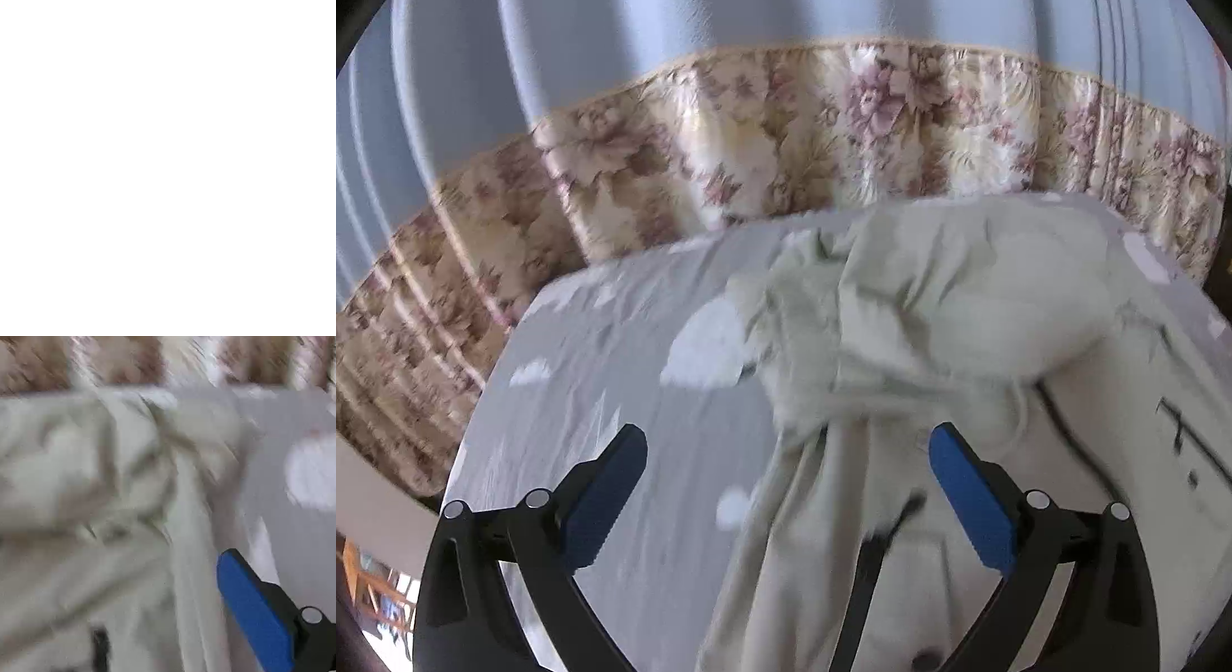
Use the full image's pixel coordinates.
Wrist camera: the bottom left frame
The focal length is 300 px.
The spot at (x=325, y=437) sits 0.382 m from the camera.
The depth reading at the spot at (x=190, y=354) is 0.527 m.
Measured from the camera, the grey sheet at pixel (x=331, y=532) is 0.278 m away.
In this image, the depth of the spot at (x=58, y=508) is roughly 0.257 m.
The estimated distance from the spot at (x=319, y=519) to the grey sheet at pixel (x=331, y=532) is 0.020 m.
